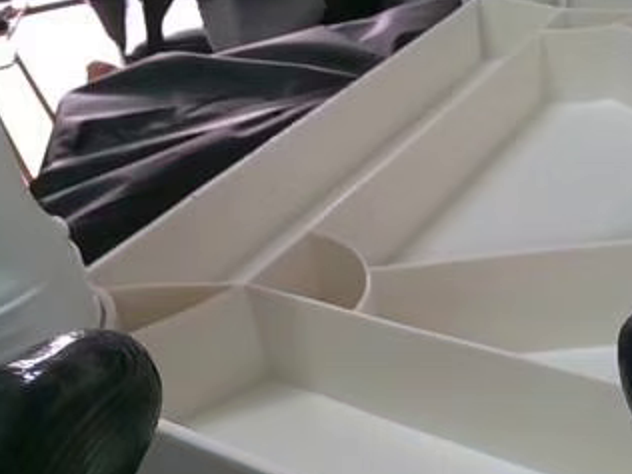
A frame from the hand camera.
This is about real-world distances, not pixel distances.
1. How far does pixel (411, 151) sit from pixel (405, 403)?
roughly 11.0 cm
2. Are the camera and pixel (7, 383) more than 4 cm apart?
Yep
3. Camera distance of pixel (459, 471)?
About 18.3 cm.
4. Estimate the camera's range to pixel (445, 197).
It's about 28.8 cm away.
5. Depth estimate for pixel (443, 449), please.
It's about 19.0 cm away.
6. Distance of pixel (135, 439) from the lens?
I'd say 9.5 cm.
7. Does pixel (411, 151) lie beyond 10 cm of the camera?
Yep
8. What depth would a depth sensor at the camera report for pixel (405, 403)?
19.9 cm from the camera.
